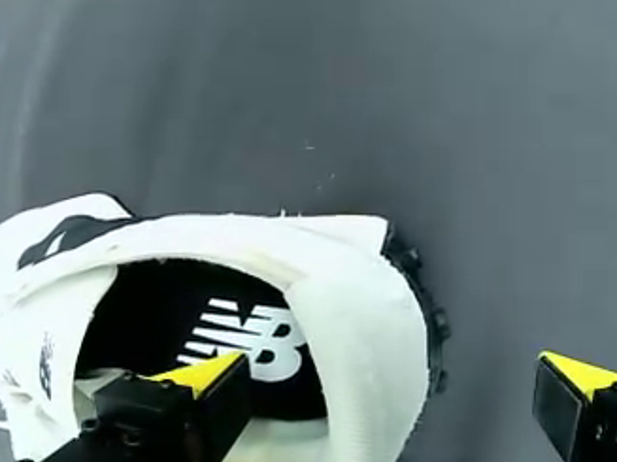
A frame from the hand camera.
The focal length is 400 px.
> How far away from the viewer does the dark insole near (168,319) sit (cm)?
Looks like 15.5cm.
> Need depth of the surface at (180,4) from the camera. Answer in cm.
That's 20.3cm.
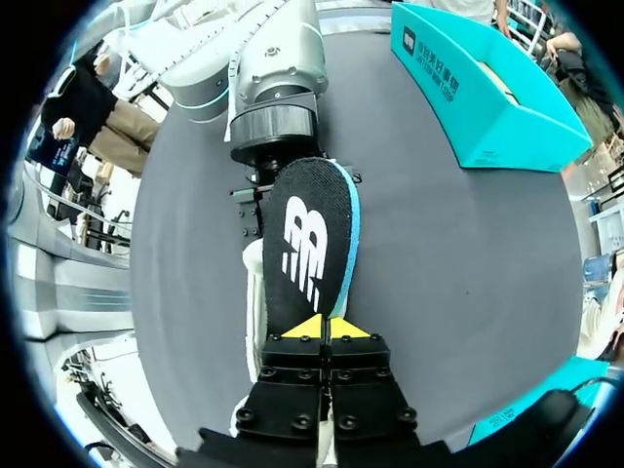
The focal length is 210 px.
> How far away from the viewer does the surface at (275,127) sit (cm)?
Looks like 11.0cm.
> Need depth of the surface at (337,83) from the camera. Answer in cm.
That's 29.2cm.
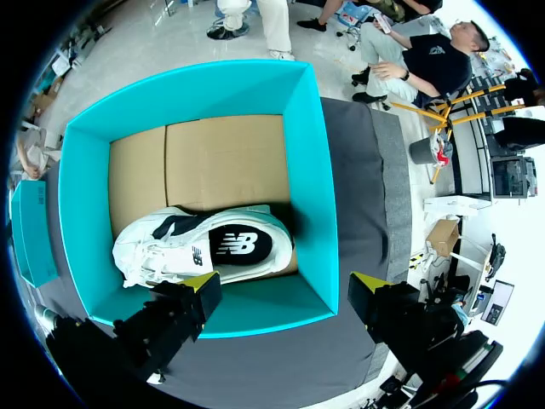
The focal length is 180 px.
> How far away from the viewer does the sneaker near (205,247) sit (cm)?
Looks like 18.3cm.
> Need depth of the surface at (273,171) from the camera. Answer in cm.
That's 28.7cm.
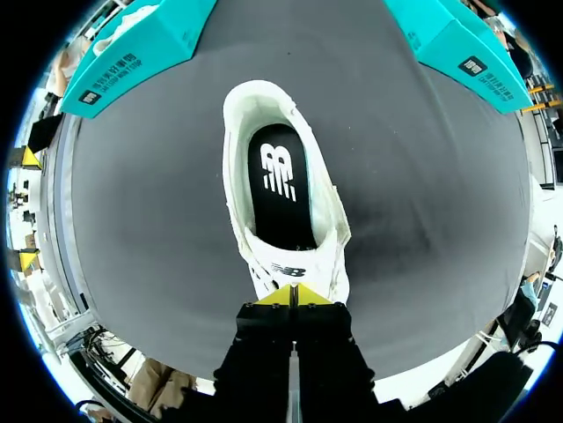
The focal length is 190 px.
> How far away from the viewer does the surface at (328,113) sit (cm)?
Looks like 20.6cm.
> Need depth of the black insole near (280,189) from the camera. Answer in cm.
That's 17.8cm.
